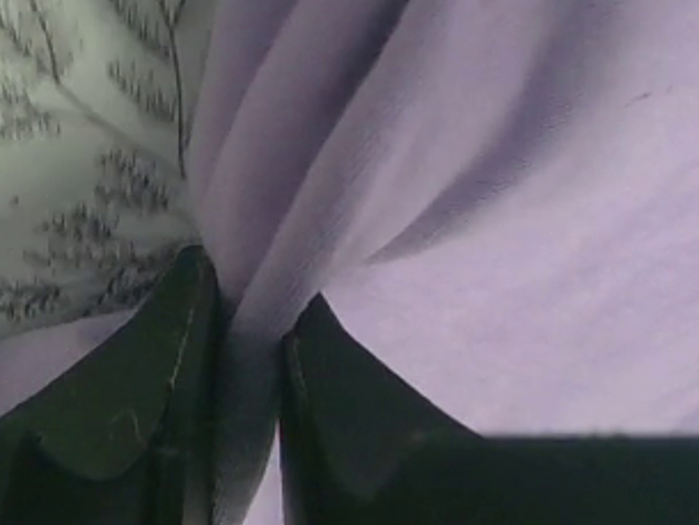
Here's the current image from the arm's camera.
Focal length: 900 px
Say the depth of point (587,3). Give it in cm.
Roughly 15.8 cm from the viewpoint.
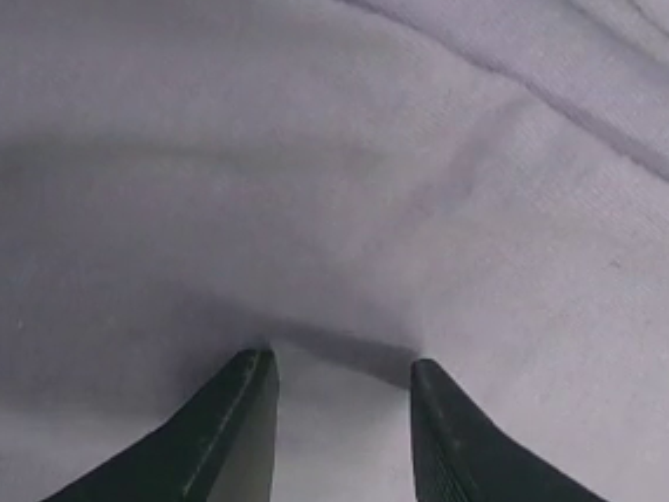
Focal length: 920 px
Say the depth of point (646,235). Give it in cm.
Roughly 14.5 cm from the viewpoint.
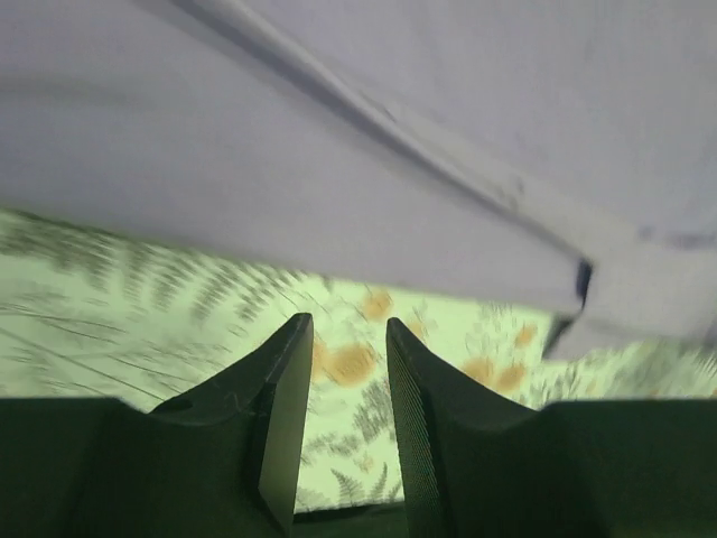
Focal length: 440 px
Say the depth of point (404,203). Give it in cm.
Roughly 22.5 cm from the viewpoint.
